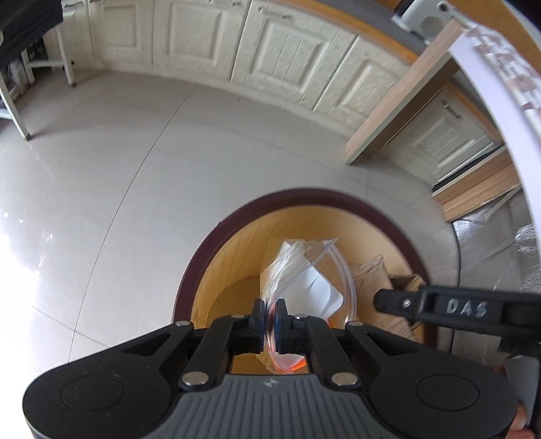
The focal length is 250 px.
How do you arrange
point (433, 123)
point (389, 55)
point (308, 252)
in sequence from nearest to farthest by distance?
point (308, 252) < point (389, 55) < point (433, 123)

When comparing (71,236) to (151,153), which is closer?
(71,236)

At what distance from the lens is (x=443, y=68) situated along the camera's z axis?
1.405ft

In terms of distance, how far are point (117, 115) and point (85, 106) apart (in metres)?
0.193

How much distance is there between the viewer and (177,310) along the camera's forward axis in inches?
6.64

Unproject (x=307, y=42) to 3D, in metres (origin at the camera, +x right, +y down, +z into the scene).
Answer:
(0.119, -0.651, 0.603)

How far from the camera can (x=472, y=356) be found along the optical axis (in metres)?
0.687

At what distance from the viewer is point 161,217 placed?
2.202 ft

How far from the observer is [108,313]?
21.89 inches

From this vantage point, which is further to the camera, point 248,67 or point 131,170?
point 248,67

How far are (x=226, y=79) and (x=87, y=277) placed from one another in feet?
2.775

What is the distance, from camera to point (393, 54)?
540mm

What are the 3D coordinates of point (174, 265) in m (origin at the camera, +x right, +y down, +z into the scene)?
(-0.255, 0.050, 0.646)

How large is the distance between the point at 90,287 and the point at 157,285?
0.205 meters

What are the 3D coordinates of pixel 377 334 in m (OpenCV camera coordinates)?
(0.040, 0.033, 0.085)

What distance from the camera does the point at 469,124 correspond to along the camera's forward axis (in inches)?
25.40

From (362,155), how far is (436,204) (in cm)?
46.3

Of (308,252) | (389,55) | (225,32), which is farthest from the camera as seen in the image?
(225,32)

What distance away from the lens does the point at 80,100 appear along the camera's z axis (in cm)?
69.4

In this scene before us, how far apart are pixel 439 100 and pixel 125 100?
1.166m

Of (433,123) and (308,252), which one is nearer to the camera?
(308,252)

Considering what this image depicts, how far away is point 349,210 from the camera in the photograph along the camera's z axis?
227 mm

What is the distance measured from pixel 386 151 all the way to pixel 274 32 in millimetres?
675
